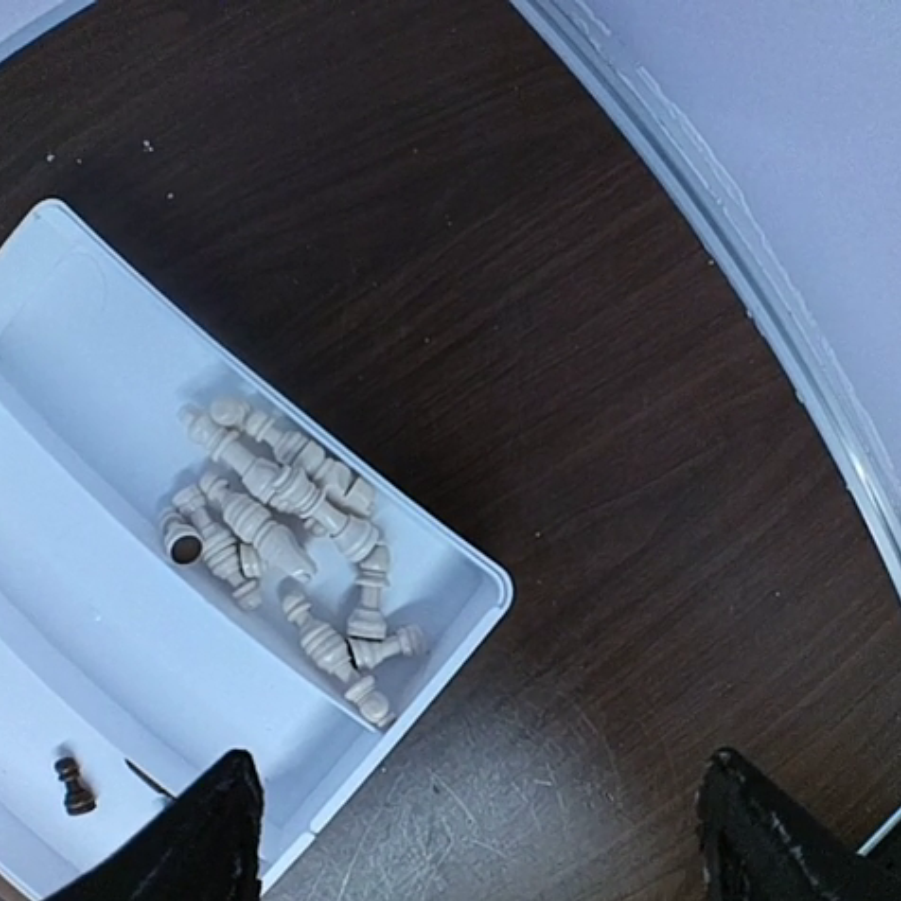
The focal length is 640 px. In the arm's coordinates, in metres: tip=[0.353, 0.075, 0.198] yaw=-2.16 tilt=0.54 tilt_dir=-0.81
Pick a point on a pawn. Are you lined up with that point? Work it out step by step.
Pawn: at (406, 642)
Spot straight below the gripper: (427, 621)
Gap right in the picture ≈ -0.009 m
Gap up in the picture ≈ -0.007 m
Picture right, in the arm's axes = (cos(yaw), sin(yaw)) = (cos(-2.16), sin(-2.16)) = (-0.556, -0.831)
Picture up, in the arm's axes = (-sin(yaw), cos(yaw)) = (0.831, -0.556)
Move = gap right × picture right + gap up × picture up = -0.009 × (-0.556, -0.831) + (-0.007) × (0.831, -0.556) = (-0.001, 0.011) m
Goal = tip + move = (0.353, 0.075) + (-0.001, 0.011) = (0.352, 0.086) m
Length of the move = √((-0.001)² + 0.011²) = 0.011 m
Lined up (within 0.02 m)? 0.011 < 0.02, so yes
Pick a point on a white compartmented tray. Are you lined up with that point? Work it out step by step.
White compartmented tray: at (31, 623)
Spot straight below the gripper: (427, 621)
Gap right in the picture ≈ -0.191 m
Gap up in the picture ≈ -0.008 m
Picture right, in the arm's axes = (cos(yaw), sin(yaw)) = (cos(-2.16), sin(-2.16)) = (-0.556, -0.831)
Picture up, in the arm's axes = (-sin(yaw), cos(yaw)) = (0.831, -0.556)
Move = gap right × picture right + gap up × picture up = -0.191 × (-0.556, -0.831) + (-0.008) × (0.831, -0.556) = (0.100, 0.163) m
Goal = tip + move = (0.353, 0.075) + (0.100, 0.163) = (0.453, 0.238) m
Length of the move = √(0.100² + 0.163²) = 0.191 m
Lined up (within 0.02 m)? 0.191 ≥ 0.02, so no
